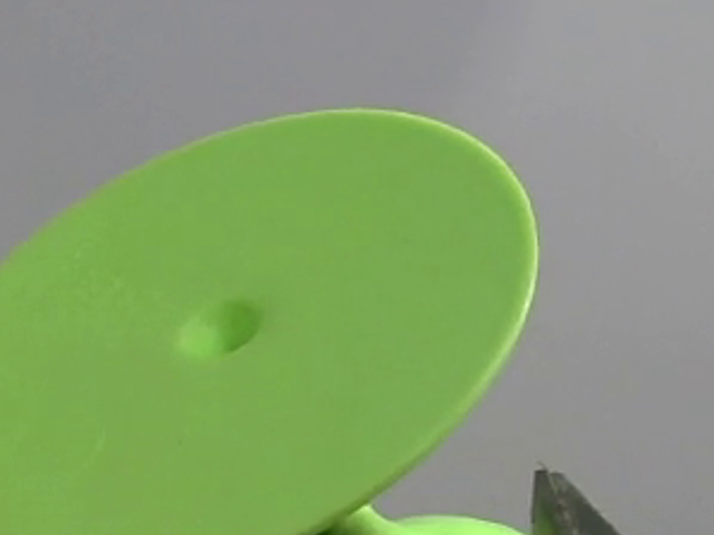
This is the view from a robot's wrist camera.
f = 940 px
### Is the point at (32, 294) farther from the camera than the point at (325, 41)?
Nope.

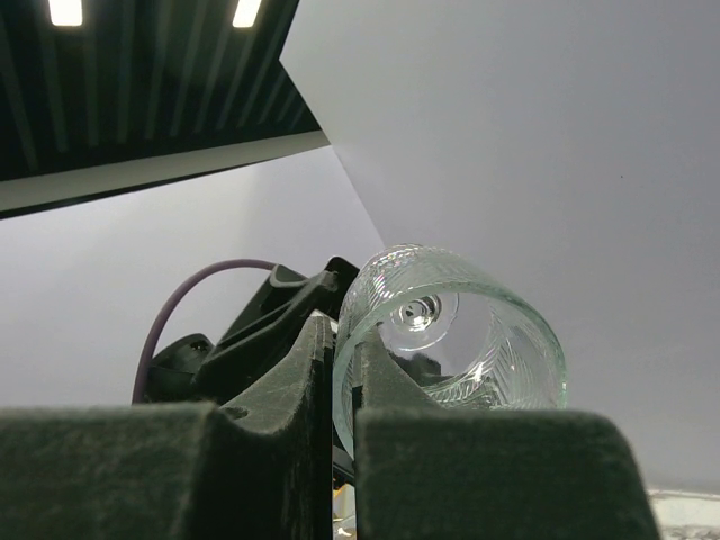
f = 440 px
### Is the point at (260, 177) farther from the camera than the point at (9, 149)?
Nope.

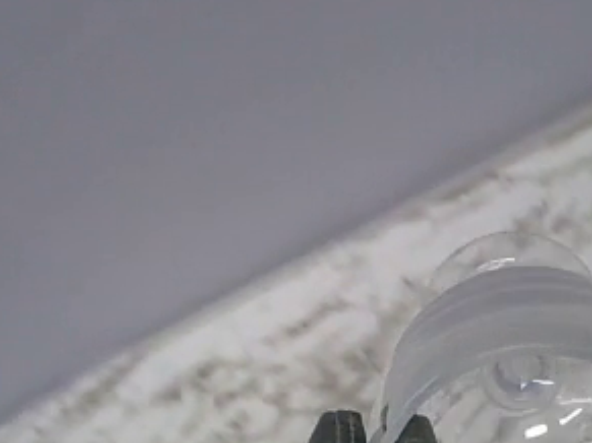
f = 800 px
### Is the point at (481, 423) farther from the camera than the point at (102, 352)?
Nope.

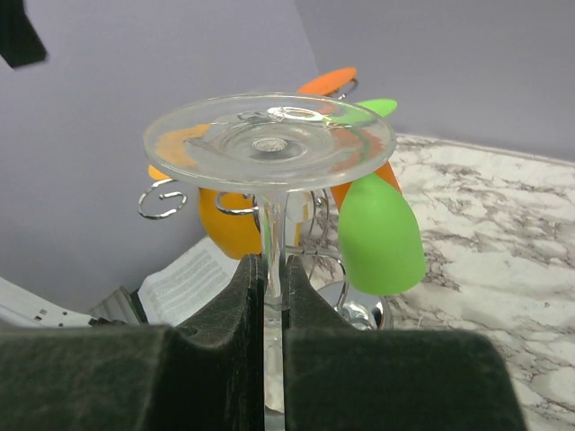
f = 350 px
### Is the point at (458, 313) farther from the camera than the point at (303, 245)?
Nope.

